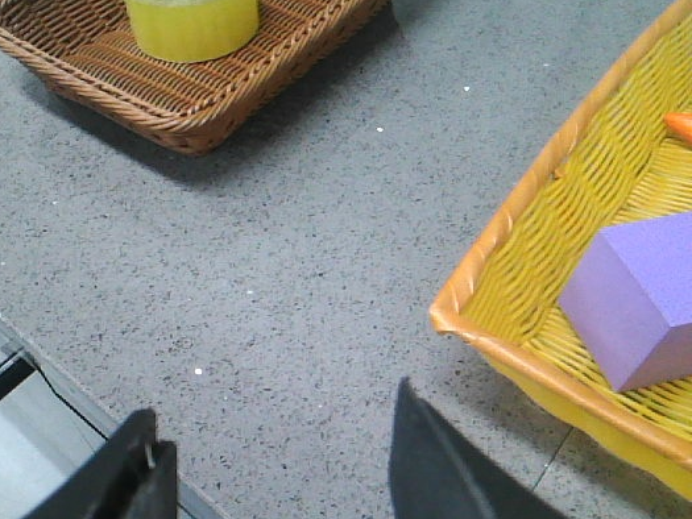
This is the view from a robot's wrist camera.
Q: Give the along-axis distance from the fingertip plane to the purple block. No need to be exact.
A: 187 millimetres forward.
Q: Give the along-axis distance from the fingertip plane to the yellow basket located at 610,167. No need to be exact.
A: 315 millimetres forward.
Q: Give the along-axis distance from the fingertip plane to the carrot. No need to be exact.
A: 353 millimetres forward.
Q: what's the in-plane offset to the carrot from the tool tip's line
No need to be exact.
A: Needs 273 millimetres right and 13 millimetres up to point at the carrot.
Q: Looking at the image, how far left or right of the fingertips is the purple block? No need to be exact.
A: My estimate is 165 millimetres right.
